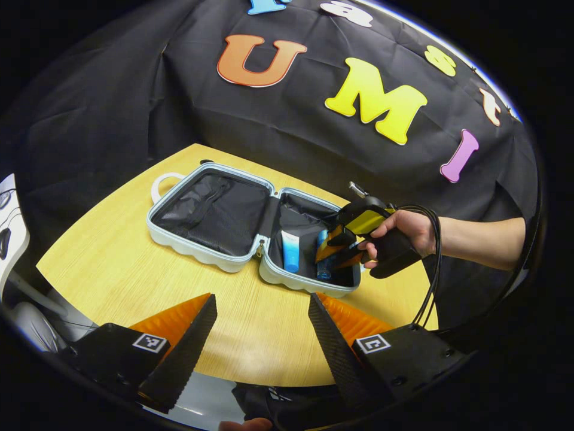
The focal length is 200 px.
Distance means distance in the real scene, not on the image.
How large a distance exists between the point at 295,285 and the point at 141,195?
42.7 cm

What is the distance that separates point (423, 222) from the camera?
22.9cm

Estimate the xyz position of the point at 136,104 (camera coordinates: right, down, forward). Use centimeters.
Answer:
(-54.6, -48.3, 41.4)

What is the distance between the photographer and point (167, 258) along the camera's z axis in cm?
29.0

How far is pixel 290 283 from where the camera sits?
341 millimetres

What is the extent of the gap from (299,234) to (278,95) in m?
0.53

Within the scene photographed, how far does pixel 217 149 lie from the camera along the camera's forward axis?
68.3 cm

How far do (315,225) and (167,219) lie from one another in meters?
0.40

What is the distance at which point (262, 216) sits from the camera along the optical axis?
420mm

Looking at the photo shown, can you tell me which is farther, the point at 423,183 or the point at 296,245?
the point at 423,183

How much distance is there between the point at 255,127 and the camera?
0.62 meters

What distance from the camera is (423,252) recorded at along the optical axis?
0.23 m

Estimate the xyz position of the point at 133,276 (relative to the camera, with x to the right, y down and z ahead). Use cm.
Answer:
(-25.8, 11.8, 22.8)

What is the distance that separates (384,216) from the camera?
0.28 metres

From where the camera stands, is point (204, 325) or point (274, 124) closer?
point (204, 325)

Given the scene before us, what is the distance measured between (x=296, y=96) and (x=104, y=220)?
27.15 inches

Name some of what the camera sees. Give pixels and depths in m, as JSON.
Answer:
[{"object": "table", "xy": [125, 275], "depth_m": 0.220}, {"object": "suitcase", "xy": [210, 255], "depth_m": 0.292}]

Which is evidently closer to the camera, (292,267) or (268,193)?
(292,267)
